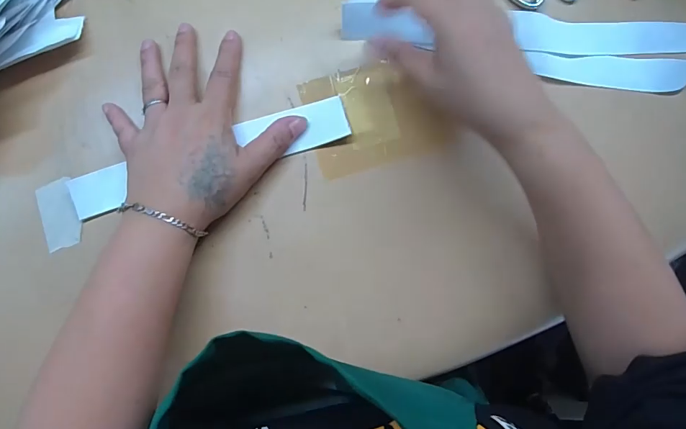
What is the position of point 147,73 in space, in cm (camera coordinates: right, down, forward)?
(-13.6, -10.4, 28.5)

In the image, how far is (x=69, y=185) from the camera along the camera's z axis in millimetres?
279

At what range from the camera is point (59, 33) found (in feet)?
0.911

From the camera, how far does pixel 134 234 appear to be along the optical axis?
23.7 cm

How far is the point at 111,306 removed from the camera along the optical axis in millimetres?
216

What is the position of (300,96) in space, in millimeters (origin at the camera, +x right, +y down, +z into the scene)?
(-28, -83, 305)

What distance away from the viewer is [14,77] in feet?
0.930

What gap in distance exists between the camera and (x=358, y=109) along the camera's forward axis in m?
0.307

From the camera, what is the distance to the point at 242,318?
0.958ft

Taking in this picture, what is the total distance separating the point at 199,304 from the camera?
0.289m

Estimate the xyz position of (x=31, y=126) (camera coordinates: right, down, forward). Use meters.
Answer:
(-0.243, -0.077, 0.285)

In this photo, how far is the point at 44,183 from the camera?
28.5 cm

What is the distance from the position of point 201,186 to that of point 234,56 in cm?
10.3
